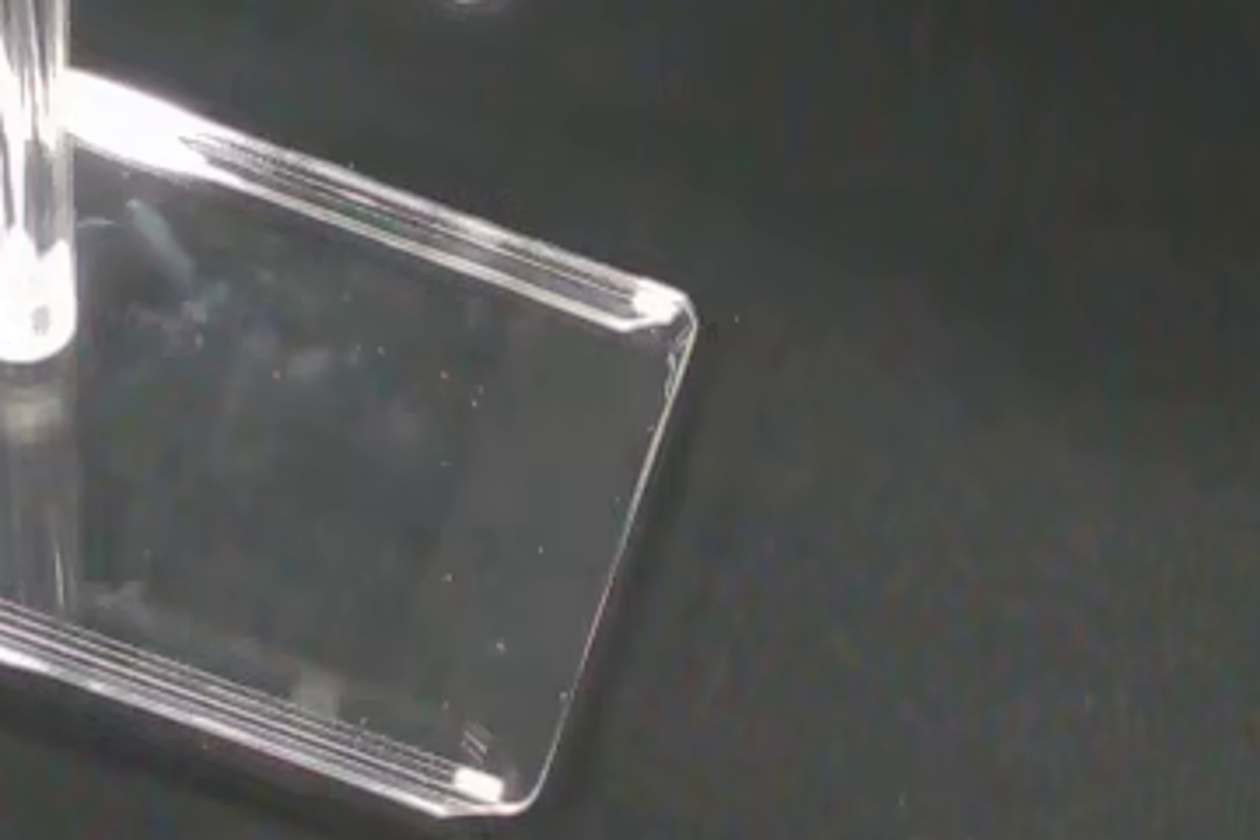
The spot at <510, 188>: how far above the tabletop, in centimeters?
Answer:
about 0.0 cm
